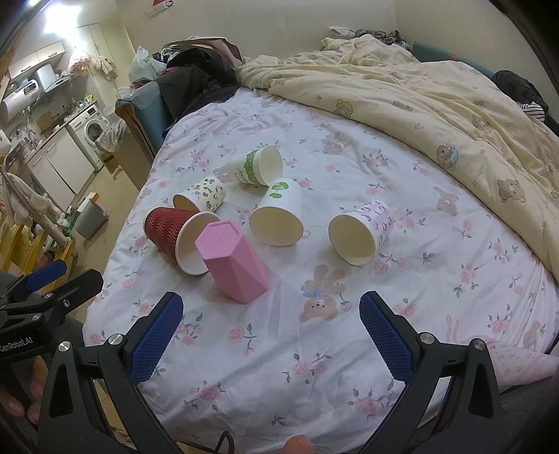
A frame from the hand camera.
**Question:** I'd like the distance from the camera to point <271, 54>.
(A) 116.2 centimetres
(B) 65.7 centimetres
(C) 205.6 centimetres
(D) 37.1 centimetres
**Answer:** A

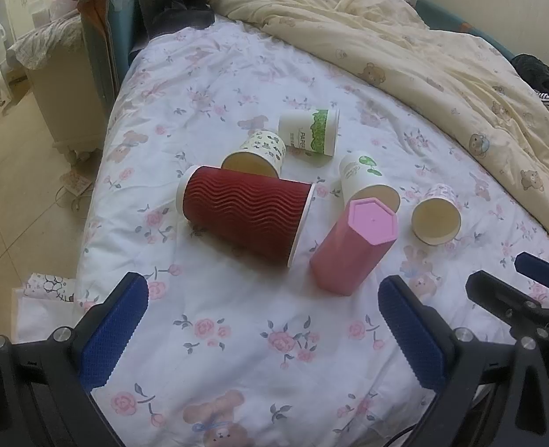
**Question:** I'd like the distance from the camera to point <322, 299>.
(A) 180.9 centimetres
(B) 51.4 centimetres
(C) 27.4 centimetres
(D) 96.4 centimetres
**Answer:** C

